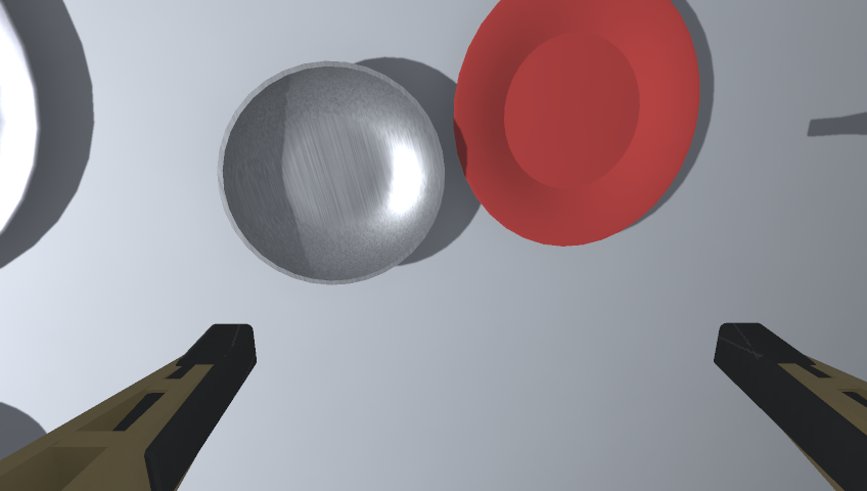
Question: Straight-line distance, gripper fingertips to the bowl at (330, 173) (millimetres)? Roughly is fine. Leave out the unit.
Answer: 263

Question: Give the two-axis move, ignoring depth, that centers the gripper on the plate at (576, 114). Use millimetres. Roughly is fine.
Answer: right: 96; up: 31

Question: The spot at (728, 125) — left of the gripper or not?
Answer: no

